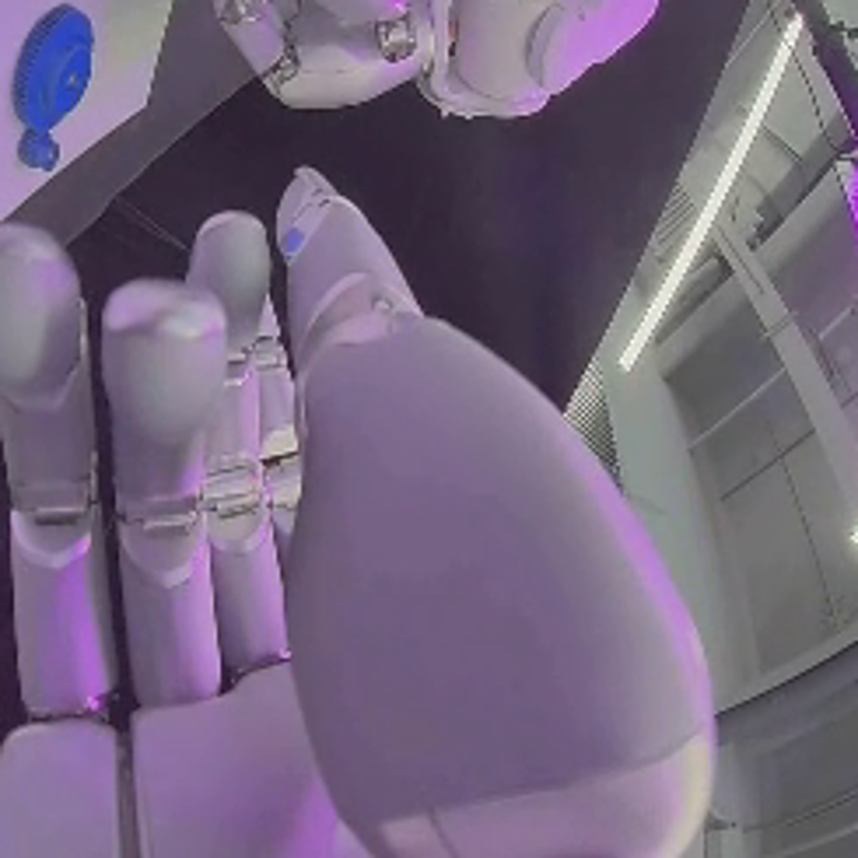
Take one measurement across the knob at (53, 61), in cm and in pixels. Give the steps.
Physical span ≈ 5.8 cm
Opposite edges: (46, 131), (59, 6)
Span in the image = sqrt((59 - 46)^2 + (131 - 6)^2) = 126 px
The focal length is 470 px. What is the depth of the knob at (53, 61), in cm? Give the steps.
Distance from the camera = focal length * physical span / span in the image = 470 * 5.8 / 126 = 21.6 cm
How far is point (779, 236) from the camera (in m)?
2.189
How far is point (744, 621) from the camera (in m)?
2.029
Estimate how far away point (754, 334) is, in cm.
230.3
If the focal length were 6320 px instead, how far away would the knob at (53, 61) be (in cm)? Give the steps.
Distance from the camera = focal length * physical span / span in the image = 6320 * 5.8 / 126 = 290.9 cm
